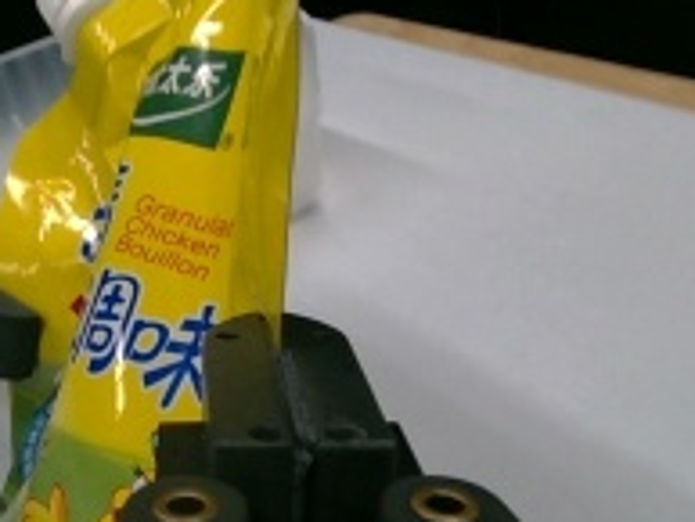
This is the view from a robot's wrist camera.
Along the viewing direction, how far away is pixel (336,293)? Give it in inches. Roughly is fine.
about 14 in
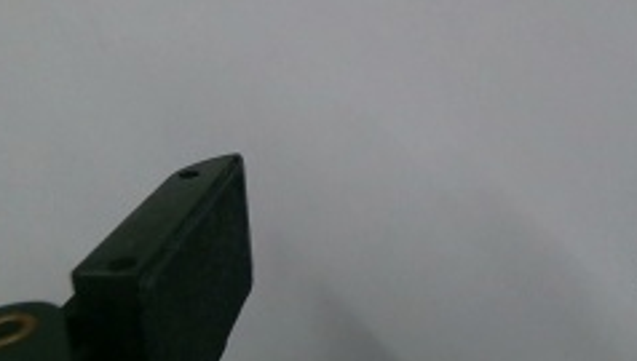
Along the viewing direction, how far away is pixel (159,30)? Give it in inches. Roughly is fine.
about 7 in
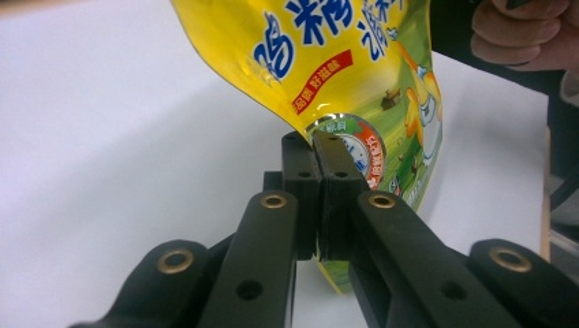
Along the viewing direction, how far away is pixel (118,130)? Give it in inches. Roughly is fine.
about 9 in
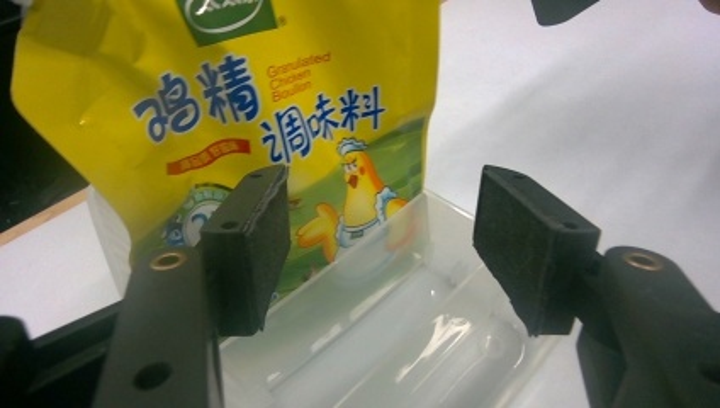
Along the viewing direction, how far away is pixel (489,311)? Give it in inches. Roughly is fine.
about 8 in
